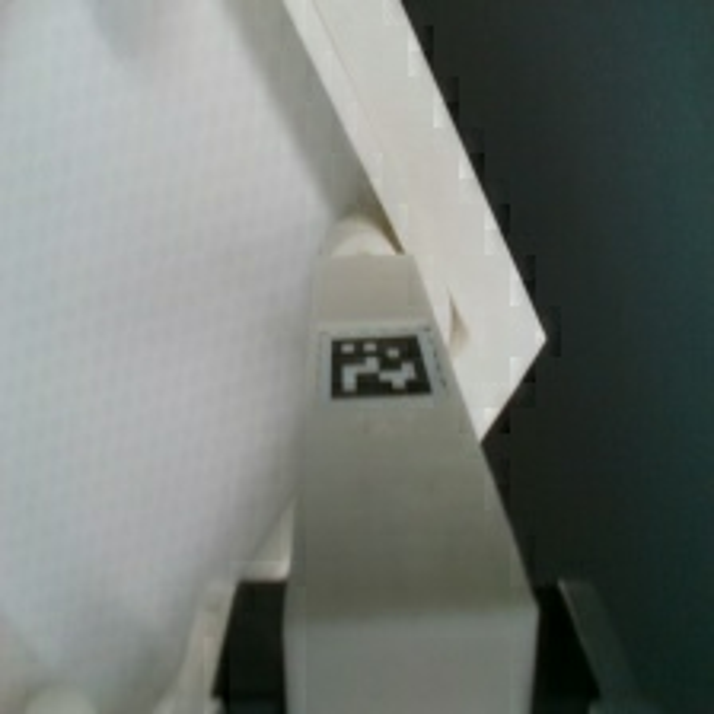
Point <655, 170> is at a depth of 20.3 centimetres.
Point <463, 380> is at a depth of 17.8 centimetres.
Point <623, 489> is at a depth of 22.4 centimetres.
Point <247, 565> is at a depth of 20.8 centimetres.
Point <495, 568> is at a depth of 6.7 centimetres.
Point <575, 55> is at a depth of 19.2 centimetres.
